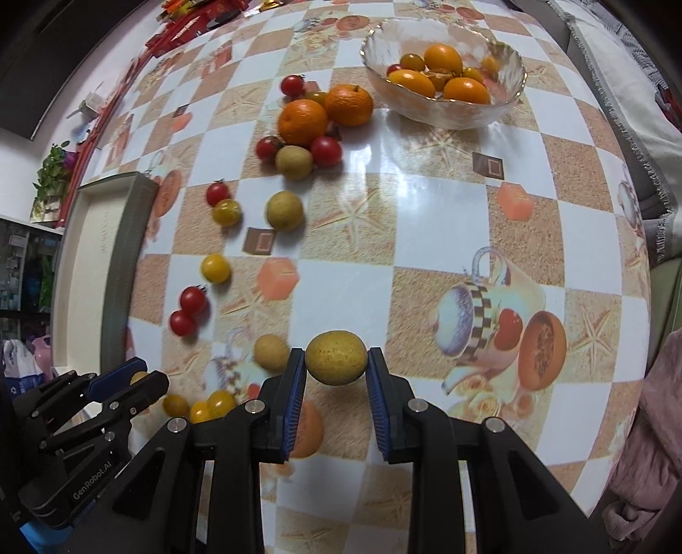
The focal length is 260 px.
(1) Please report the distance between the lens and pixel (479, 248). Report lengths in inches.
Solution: 5.7
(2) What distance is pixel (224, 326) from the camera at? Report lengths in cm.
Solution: 18.0
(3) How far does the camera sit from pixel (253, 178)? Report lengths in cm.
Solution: 18.8
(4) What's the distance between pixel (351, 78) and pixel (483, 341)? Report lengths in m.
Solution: 0.239
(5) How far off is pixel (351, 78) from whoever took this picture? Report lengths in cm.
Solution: 18.0
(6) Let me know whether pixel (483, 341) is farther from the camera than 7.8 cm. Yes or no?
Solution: yes
